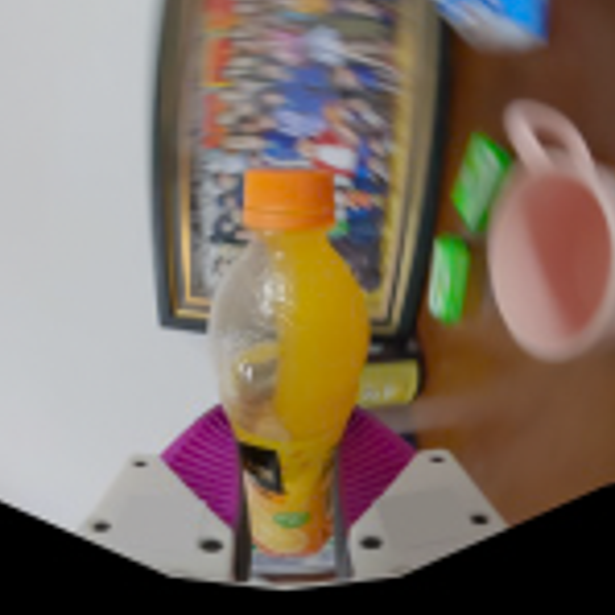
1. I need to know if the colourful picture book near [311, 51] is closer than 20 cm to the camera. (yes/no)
no
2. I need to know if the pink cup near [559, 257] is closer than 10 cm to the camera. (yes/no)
no
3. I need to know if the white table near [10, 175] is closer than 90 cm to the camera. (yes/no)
yes
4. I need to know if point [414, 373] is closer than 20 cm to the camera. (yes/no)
no
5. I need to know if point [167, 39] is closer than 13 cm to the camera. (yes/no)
no
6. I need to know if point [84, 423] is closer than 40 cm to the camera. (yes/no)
no
